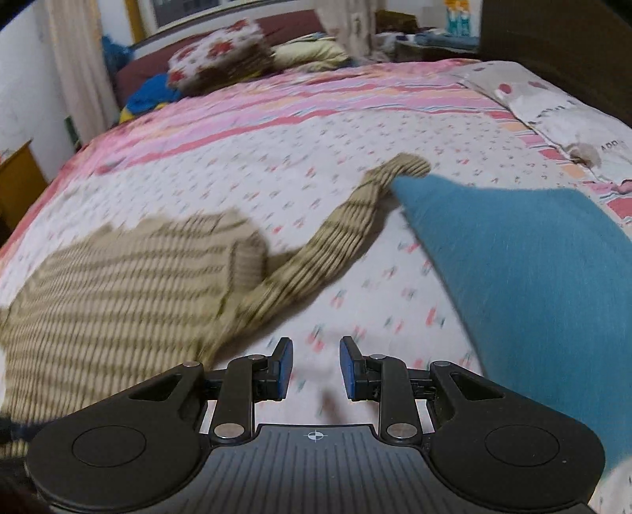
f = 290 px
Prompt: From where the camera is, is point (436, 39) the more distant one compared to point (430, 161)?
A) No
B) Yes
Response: B

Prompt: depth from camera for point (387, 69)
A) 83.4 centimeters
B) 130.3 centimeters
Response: A

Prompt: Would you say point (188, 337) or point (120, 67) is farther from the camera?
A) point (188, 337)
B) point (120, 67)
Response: B

